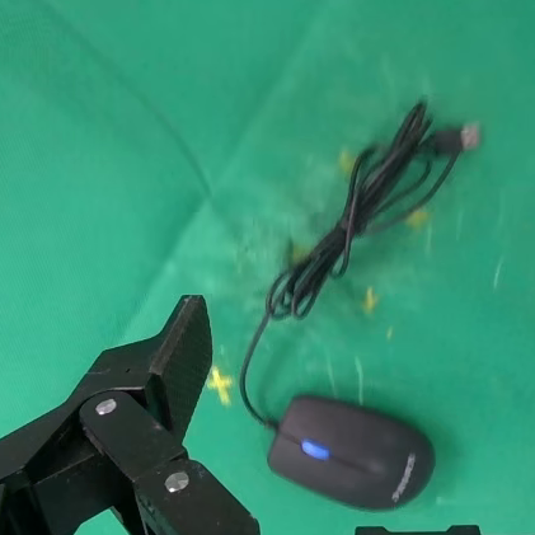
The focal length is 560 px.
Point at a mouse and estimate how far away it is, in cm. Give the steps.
Location: (350, 451)
Opposite edges: (334, 498), (370, 410)
Apparent size = √((370 − 334)² + (498 − 410)²) = 95 px
Real size ≈ 5.8 cm
Depth = focal length × real size ÷ apparent size = 560 × 5.8 ÷ 95 = 34.2 cm
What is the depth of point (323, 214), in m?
0.314
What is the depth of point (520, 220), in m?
0.358
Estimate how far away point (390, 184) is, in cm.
31.7
